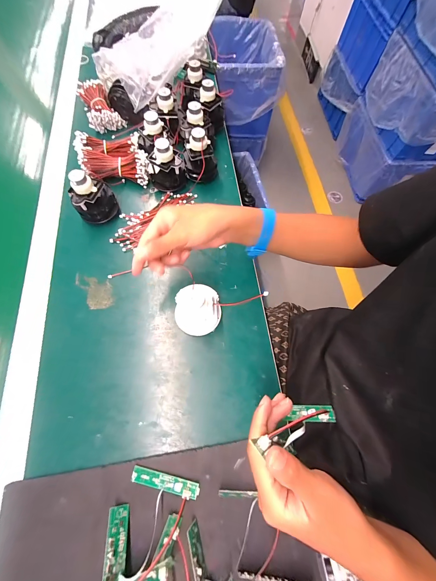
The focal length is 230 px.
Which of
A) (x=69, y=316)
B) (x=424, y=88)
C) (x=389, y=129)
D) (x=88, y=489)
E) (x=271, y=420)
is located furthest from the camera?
(x=389, y=129)

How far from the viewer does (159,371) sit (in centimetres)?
33.9

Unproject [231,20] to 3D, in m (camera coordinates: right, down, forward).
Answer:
(0.060, -1.231, 1.051)

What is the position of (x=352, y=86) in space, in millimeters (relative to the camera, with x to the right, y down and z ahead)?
(831, -1255, 1422)

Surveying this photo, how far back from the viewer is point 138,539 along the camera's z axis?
0.270 meters

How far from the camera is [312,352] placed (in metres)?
0.396

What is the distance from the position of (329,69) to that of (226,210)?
6.499 ft

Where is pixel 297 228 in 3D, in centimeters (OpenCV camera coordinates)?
(11.2, -8.8, 32.4)

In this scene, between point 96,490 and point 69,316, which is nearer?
point 96,490

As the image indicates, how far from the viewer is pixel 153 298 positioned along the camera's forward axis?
378 millimetres

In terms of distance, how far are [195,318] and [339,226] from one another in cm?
25.0

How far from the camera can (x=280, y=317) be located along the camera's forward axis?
1.552 feet

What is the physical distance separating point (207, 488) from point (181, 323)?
0.209 m

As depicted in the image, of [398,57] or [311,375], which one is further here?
[398,57]

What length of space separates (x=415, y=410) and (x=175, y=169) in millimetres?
476

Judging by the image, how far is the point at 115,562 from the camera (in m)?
0.242

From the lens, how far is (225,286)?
0.394 metres

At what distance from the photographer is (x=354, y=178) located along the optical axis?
4.471 feet

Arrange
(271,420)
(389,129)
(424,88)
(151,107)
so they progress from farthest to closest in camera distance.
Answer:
(389,129) > (424,88) > (151,107) > (271,420)

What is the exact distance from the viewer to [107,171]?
43.5 cm

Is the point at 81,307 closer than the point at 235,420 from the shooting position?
No

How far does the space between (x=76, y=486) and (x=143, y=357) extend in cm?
16.4

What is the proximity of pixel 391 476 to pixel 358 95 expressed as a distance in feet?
6.202
